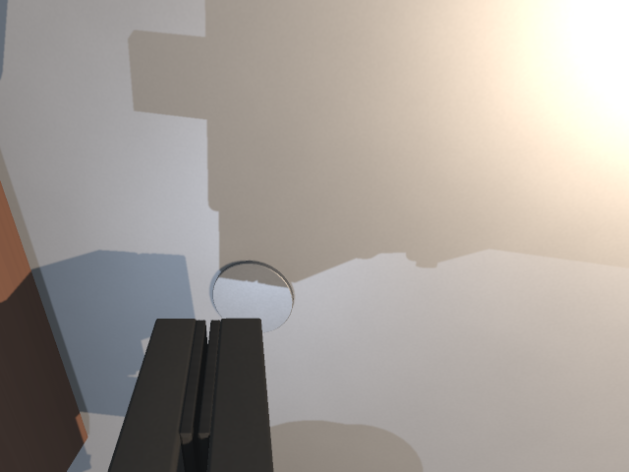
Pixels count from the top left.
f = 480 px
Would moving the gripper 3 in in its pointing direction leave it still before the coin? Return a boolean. False
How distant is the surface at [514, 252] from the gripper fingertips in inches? 3.0
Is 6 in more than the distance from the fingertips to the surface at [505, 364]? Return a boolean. True
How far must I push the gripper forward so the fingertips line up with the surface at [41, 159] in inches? 1.8
